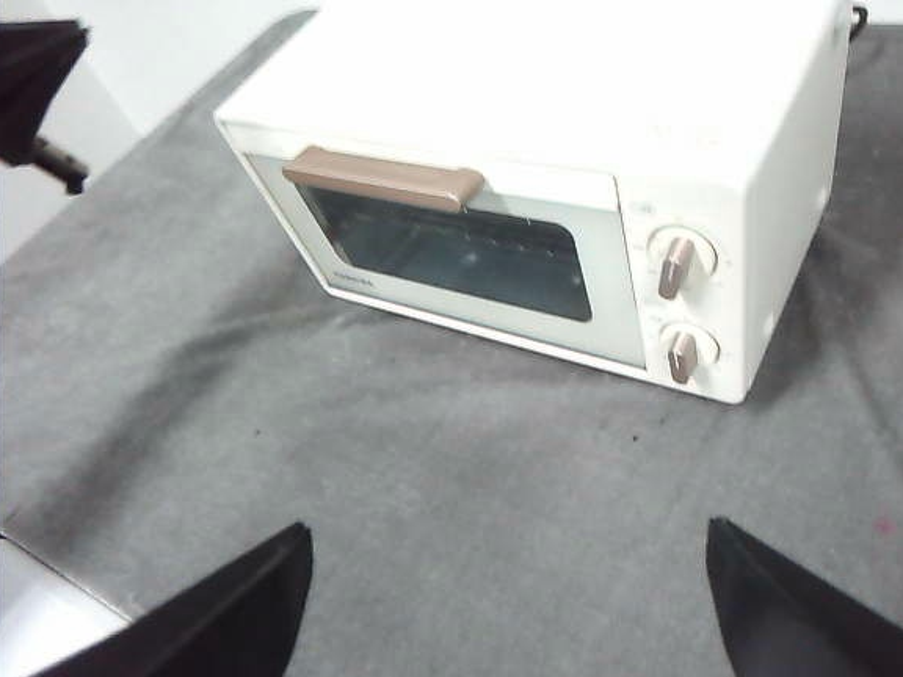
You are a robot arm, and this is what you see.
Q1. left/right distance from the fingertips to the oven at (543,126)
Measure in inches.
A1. 0.7 to the right

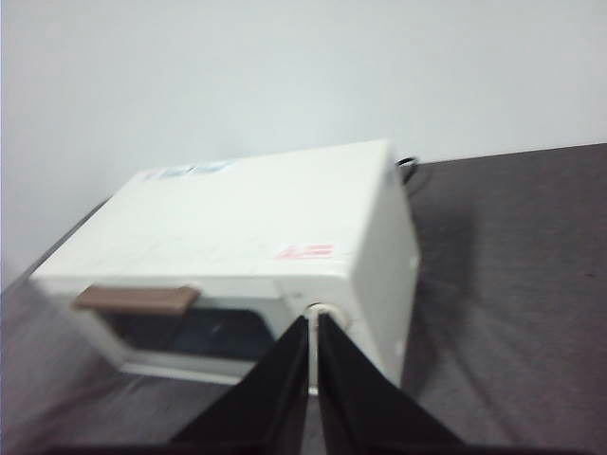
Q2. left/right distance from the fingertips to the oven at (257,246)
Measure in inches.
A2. 1.8 to the left

